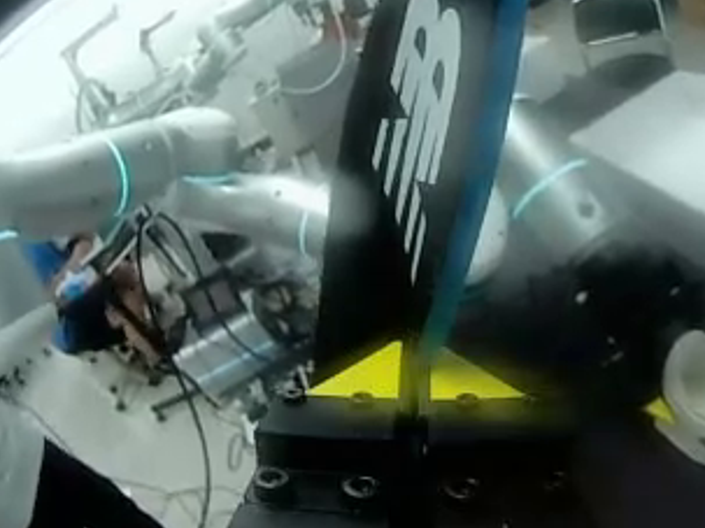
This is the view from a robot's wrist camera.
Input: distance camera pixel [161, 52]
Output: About 318.4cm.
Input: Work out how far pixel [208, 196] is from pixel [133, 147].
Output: approx 15.0cm
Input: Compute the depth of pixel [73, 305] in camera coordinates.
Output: Pixel [73, 305] sits about 180.6cm away.
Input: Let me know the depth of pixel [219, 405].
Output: 210.2cm from the camera.
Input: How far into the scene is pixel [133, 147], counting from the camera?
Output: It's about 50.9cm away.
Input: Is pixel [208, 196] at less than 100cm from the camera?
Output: Yes
